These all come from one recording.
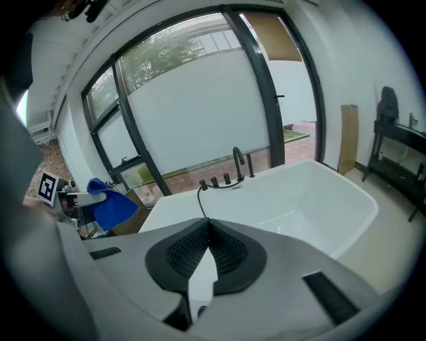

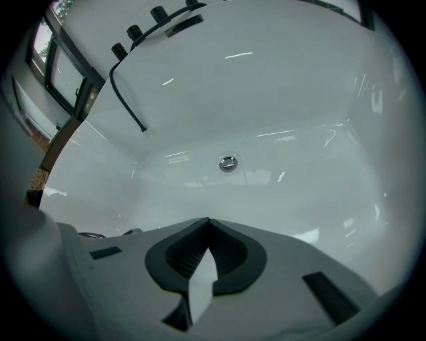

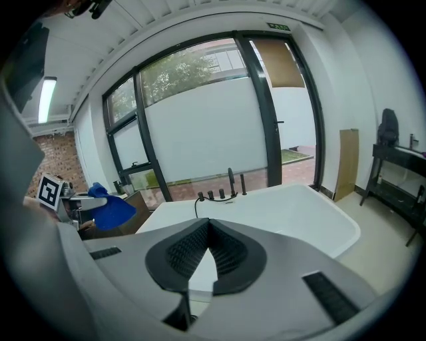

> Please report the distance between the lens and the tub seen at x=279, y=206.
Somewhere near 729 millimeters.
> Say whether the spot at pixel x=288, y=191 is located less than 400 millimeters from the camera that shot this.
no
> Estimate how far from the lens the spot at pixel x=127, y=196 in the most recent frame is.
Close to 879 millimeters.
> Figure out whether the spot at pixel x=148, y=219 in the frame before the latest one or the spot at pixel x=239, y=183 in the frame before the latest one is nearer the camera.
I'd say the spot at pixel x=239, y=183 in the frame before the latest one.
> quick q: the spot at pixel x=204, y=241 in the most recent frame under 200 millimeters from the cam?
yes
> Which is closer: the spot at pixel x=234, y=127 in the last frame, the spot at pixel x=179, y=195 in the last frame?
The spot at pixel x=234, y=127 in the last frame is closest.
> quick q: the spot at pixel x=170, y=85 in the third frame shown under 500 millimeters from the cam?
no
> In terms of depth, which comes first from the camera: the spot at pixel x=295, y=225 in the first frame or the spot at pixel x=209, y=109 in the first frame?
The spot at pixel x=295, y=225 in the first frame is in front.
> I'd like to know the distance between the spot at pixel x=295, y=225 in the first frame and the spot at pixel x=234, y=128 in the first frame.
Just about 1087 millimeters.
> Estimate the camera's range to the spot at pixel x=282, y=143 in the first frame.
About 1009 millimeters from the camera.
